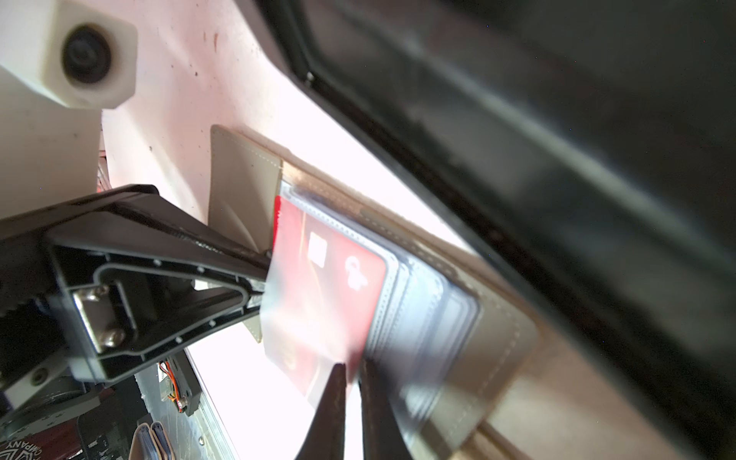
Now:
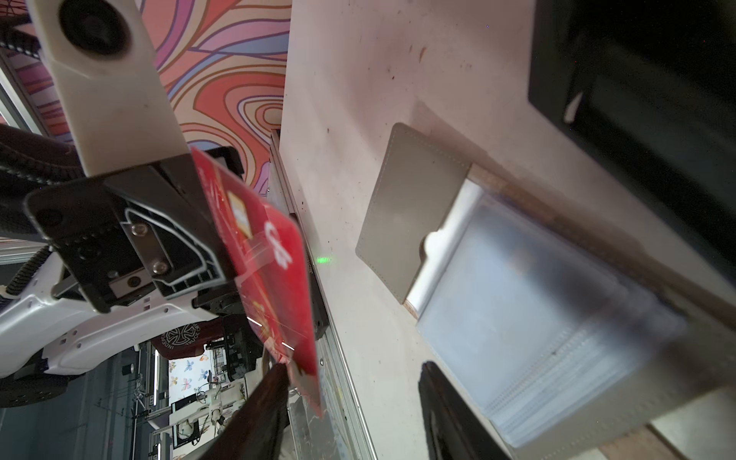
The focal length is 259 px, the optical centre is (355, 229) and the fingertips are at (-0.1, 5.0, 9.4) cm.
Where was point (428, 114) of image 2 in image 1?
[235, 112]
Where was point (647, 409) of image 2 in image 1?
[469, 412]
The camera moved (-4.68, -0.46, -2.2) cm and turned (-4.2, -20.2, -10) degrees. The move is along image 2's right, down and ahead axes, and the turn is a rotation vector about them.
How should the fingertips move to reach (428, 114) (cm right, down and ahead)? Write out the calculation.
In image 1: (235, 112)
Lens distortion: small
With the camera's turn undone = (235, 112) rotated by (4.2, 20.2, 10) degrees = (353, 88)
Disparity in x = 353 − 428 = -75 px
Pixels from centre = 353 − 355 = -2 px
Depth = (focal length × move right − pixels from centre × move ahead) ÷ disparity = (259 × (-4.68) − (-2) × (-2.2)) ÷ (-75) = (-1212.12 − 4.4) ÷ (-75) = -1216.52 ÷ (-75) = 16.2 cm
Right of the camera ≈ 4.5 cm
Down from the camera ≈ -6.8 cm
From the fingertips = (right, down, depth) − fingertips = (4.5, -6.8, 16.2) − (-0.1, 5.0, 9.4) = (4.6, -11.8, 6.8) cm
If I closed now, would that point be between the fingertips? no
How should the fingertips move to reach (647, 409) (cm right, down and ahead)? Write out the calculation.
In image 1: (469, 412)
Lens distortion: small
With the camera's turn undone = (469, 412) rotated by (4.2, 20.2, 10) degrees = (549, 450)
Disparity in x = 549 − 647 = -98 px
Pixels from centre = 549 − 355 = 194 px
Depth = (focal length × move right − pixels from centre × move ahead) ÷ disparity = (259 × (-4.68) − 194 × (-2.2)) ÷ (-98) = (-1212.12 − (-426.8)) ÷ (-98) = -785.32 ÷ (-98) = 8.0 cm
Right of the camera ≈ 9.1 cm
Down from the camera ≈ 5.2 cm
From the fingertips = (right, down, depth) − fingertips = (9.1, 5.2, 8.0) − (-0.1, 5.0, 9.4) = (9.2, 0.2, -1.4) cm
If I closed now, would that point be between the fingertips? no
